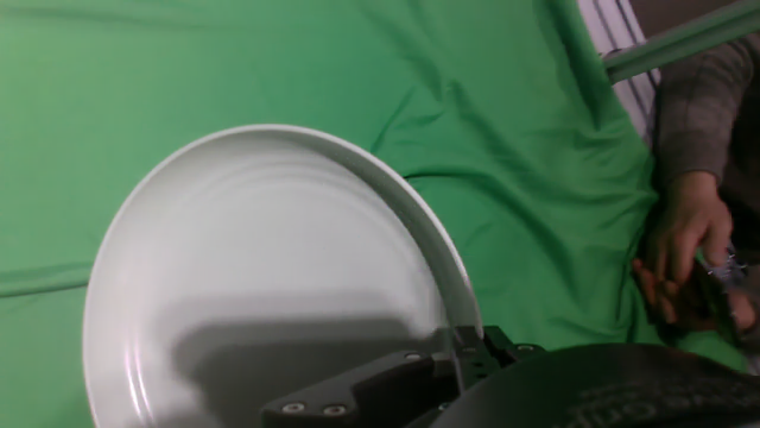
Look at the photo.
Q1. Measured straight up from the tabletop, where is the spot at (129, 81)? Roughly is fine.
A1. Roughly 0.00m.

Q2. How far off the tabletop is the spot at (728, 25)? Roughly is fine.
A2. Roughly 0.18m.

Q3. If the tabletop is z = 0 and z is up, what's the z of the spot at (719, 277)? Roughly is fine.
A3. Roughly 0.11m.

